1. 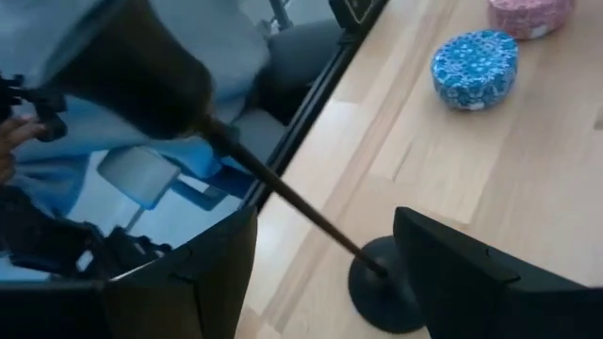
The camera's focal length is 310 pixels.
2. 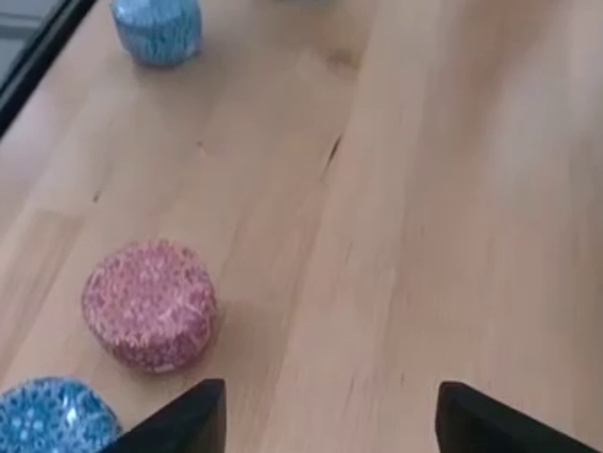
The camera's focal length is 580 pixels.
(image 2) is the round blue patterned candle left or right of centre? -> left
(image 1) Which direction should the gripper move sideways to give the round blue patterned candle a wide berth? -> left
